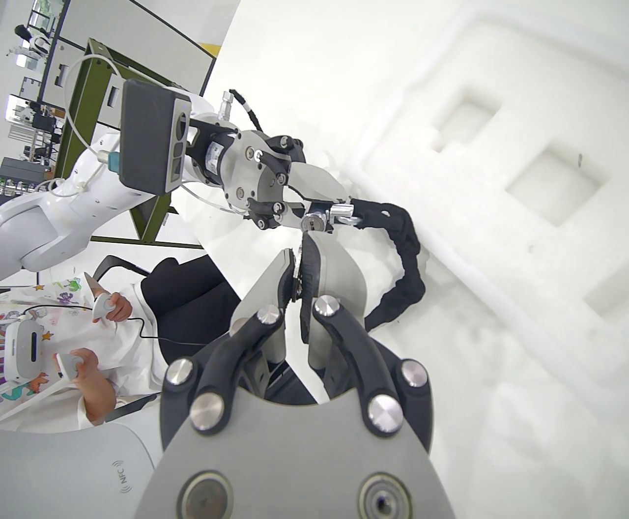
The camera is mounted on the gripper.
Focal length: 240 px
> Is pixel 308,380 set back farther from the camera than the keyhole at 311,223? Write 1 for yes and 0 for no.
1
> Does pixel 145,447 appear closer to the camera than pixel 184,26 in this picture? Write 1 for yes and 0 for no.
1
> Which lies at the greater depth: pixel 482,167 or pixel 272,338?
Pixel 482,167.
